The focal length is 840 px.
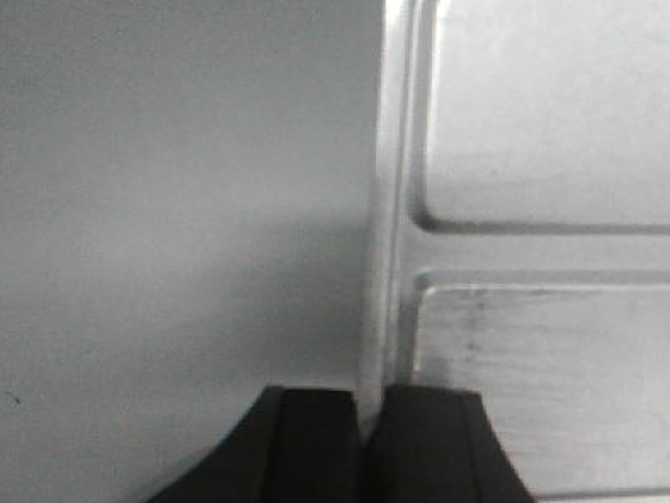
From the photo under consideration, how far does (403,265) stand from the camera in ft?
0.43

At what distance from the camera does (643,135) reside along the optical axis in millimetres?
133

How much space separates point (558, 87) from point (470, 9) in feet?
0.06

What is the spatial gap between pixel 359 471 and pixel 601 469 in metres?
0.07

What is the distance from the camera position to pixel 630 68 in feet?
0.43

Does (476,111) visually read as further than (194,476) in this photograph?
Yes

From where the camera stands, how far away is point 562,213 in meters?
0.13

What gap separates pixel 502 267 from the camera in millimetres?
134

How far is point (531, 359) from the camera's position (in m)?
0.14

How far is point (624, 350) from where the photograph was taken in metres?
0.14

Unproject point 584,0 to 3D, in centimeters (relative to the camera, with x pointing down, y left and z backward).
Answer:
(-3.8, -3.8, -12.7)

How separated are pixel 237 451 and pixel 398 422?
0.02m

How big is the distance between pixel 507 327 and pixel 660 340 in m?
0.03

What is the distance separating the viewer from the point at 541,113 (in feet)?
0.42

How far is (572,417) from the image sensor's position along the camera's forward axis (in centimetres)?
14.2

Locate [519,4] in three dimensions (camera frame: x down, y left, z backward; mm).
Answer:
(-37, -28, -126)

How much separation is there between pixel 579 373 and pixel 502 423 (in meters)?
0.02

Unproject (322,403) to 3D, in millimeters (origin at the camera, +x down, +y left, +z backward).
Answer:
(19, 2, -105)

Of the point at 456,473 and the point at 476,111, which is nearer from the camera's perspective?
the point at 456,473

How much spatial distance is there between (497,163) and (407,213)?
0.02 metres

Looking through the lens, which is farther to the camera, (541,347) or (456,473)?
(541,347)
